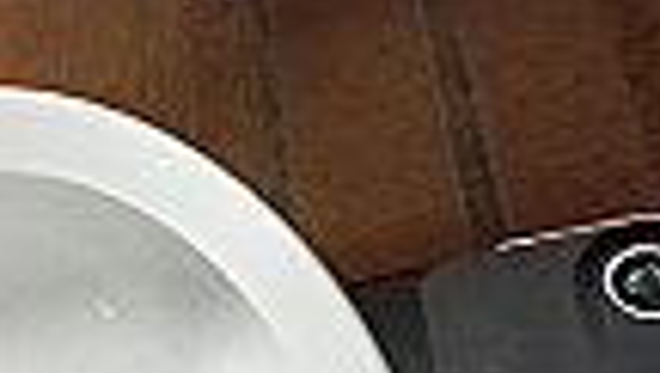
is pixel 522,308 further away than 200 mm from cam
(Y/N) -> Y
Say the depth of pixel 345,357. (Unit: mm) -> 135 mm
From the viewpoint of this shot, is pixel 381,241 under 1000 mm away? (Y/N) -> Y
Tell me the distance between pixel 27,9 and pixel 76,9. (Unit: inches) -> 9.2 in
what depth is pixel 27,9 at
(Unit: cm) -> 145.4 cm
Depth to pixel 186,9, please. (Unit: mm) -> 1142 mm
